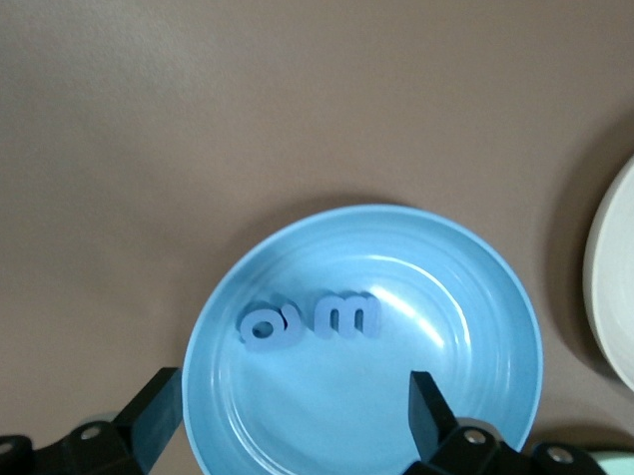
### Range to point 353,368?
approximately 22.3 centimetres

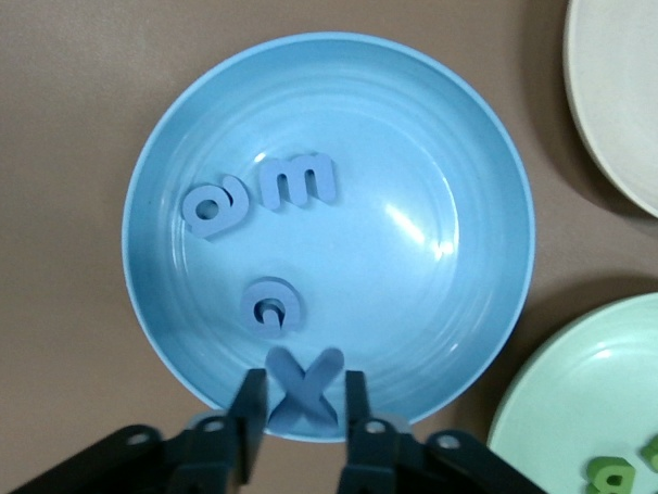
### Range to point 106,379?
approximately 22.8 centimetres

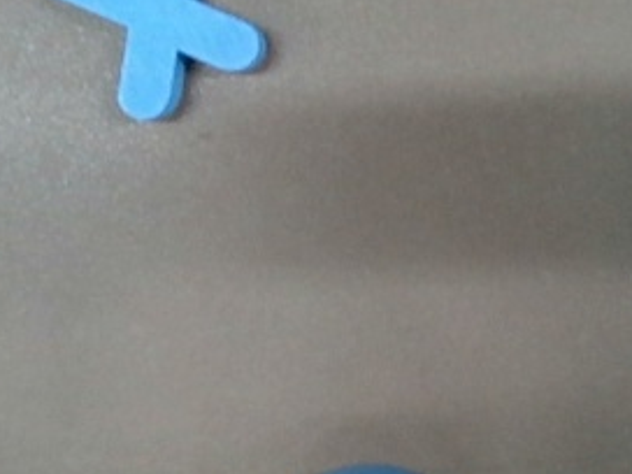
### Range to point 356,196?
approximately 15.6 centimetres

